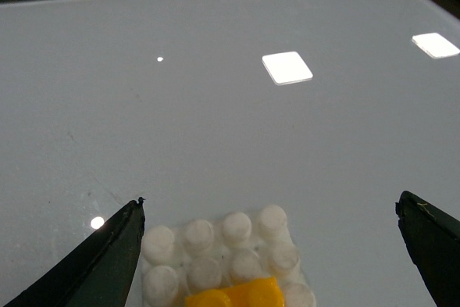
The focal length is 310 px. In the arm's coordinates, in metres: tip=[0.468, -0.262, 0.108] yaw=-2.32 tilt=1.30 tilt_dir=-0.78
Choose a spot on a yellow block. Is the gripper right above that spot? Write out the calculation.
Yellow block: pixel (234, 298)
Where the gripper would land: (221, 302)
Gap right in the image ≈ 0.009 m
Gap up in the image ≈ 0.004 m
Image right, in the arm's axes = (cos(yaw), sin(yaw)) = (cos(-2.32), sin(-2.32)) = (-0.681, -0.732)
Image up, in the arm's axes = (-sin(yaw), cos(yaw)) = (0.732, -0.681)
Move = gap right × image right + gap up × image up = 0.009 × (-0.681, -0.732) + 0.004 × (0.732, -0.681) = (-0.003, -0.009) m
Goal = tip + move = (0.468, -0.262) + (-0.003, -0.009) = (0.465, -0.271) m
Length of the move = √((-0.003)² + (-0.009)²) = 0.009 m
Lined up (within 0.02 m)? 0.009 < 0.02, so yes
